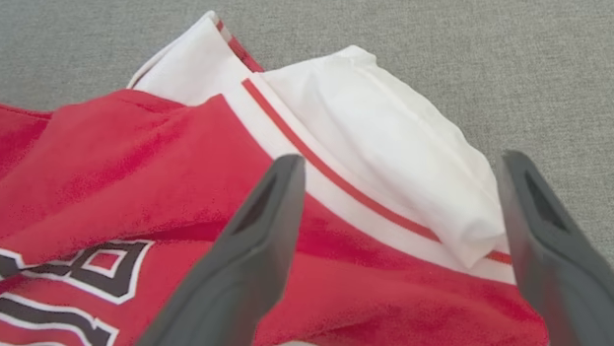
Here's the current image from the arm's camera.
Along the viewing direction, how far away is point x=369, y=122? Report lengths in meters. Its depth is about 0.181 m.
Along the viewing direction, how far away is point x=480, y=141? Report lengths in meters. Its depth is about 0.201 m.
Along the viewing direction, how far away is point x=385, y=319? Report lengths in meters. Its depth is about 0.155 m.
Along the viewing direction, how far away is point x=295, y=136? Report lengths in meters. Its depth is about 0.192 m.
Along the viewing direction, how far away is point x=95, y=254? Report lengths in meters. Its depth is about 0.196 m.
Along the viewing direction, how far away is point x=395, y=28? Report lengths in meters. Its depth is about 0.243 m.
